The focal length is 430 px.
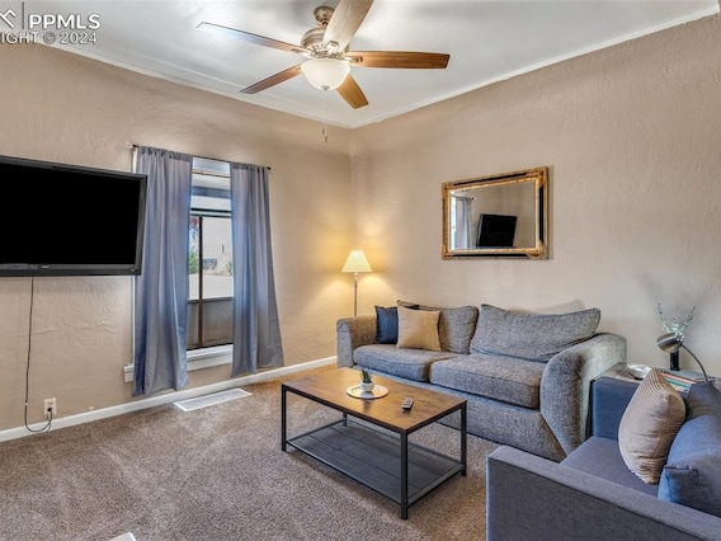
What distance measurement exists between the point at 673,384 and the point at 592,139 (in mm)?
1918

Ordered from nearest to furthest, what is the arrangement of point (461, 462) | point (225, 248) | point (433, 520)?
point (433, 520) < point (461, 462) < point (225, 248)

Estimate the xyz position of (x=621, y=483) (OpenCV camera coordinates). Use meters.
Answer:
(1.01, 0.83, 1.69)

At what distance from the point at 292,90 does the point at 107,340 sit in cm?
275

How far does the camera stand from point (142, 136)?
350 cm

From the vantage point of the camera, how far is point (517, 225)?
3828 millimetres

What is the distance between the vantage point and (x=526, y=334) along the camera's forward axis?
3405mm

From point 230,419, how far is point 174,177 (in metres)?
2.09

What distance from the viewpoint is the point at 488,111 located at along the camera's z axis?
399cm

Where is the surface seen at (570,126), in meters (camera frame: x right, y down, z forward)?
(1.70, -1.17, 3.50)

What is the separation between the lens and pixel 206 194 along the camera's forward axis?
4297mm

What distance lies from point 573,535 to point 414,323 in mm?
2698

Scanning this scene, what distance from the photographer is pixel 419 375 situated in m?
3.42

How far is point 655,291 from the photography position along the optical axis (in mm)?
3099

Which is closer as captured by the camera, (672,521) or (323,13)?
(672,521)

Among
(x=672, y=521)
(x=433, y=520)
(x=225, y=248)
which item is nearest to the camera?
(x=672, y=521)

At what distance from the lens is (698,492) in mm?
1188

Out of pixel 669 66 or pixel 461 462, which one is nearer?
pixel 461 462

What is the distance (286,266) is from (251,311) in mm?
684

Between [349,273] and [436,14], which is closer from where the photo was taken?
[436,14]

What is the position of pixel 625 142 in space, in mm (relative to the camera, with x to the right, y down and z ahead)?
(1961, -947, 3222)

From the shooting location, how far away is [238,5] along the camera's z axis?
2.63 metres

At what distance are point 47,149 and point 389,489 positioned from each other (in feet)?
10.7
